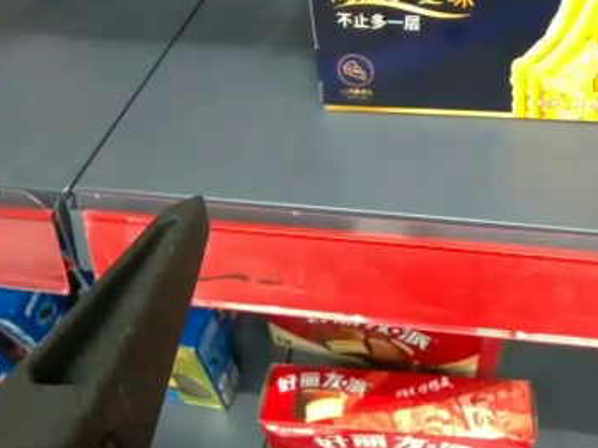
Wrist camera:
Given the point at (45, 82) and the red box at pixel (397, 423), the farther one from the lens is the red box at pixel (397, 423).
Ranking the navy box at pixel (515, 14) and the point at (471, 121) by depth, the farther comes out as the point at (471, 121).
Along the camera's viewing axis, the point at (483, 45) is 9 in out.
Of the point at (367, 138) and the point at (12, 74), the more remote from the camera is the point at (12, 74).
